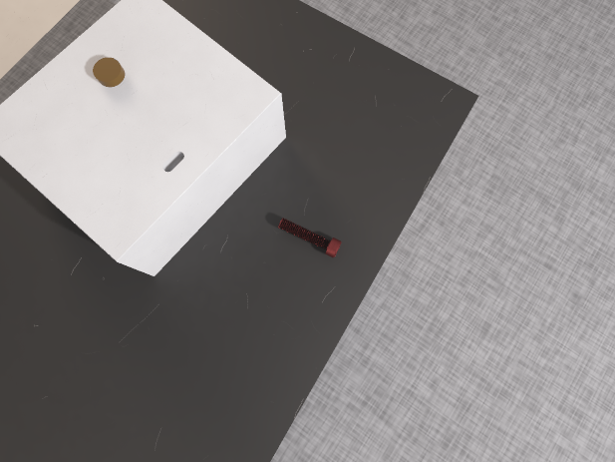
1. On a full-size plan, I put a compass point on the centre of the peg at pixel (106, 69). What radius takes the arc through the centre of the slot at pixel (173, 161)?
8.4 cm
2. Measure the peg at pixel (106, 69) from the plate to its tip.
0.7 cm
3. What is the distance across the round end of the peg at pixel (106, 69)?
2.0 cm
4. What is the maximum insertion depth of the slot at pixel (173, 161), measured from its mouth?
0.9 cm
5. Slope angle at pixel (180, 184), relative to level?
0°
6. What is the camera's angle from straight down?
14°
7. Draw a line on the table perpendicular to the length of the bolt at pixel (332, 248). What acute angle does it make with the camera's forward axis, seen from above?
26°
